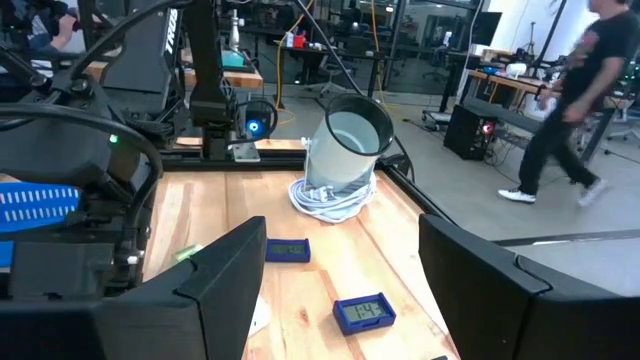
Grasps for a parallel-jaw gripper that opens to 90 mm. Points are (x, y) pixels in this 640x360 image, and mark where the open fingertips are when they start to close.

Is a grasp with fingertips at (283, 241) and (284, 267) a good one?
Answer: Yes

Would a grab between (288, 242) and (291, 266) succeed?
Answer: Yes

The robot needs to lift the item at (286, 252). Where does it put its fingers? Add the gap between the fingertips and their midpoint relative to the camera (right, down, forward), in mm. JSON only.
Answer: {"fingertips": [[260, 249], [319, 254]], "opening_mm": 80, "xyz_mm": [-39, 101, 447]}

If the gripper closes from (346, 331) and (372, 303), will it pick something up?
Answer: No

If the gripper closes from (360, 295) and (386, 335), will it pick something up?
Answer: Yes

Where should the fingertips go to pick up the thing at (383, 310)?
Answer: [[341, 293], [372, 346]]

